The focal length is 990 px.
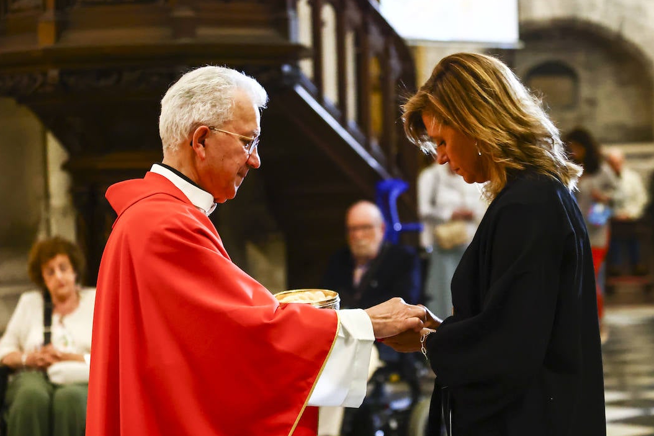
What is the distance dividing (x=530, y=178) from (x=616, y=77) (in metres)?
14.1

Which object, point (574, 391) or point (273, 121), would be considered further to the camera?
point (273, 121)

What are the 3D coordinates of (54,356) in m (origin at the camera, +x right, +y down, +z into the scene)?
(-1.22, 0.62, 4.52)

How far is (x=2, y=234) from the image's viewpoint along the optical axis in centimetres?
592

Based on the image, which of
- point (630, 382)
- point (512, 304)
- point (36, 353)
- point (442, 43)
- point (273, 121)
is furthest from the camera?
point (442, 43)

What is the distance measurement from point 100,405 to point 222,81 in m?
0.85

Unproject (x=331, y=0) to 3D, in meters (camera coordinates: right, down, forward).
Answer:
(0.03, -1.38, 6.25)

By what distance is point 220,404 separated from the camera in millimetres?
2344

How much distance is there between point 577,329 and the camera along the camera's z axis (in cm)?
211

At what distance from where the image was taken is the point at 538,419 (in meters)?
2.09

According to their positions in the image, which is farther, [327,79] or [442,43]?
[442,43]

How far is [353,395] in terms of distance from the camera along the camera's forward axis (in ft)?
7.94

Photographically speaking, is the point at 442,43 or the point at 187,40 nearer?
the point at 187,40

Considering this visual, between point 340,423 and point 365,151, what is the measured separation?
210 cm

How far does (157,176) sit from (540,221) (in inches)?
38.9

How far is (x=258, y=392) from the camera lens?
7.73ft

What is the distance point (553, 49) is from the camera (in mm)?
15372

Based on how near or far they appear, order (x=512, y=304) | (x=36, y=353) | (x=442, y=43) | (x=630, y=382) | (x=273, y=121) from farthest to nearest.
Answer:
(x=442, y=43) > (x=630, y=382) > (x=273, y=121) > (x=36, y=353) > (x=512, y=304)

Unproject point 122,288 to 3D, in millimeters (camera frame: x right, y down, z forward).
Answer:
(-482, 166, 2364)

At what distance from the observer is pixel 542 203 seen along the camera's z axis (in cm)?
207

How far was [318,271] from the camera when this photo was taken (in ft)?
23.0

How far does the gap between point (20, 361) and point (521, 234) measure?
3.14 m

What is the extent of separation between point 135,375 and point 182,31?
295cm
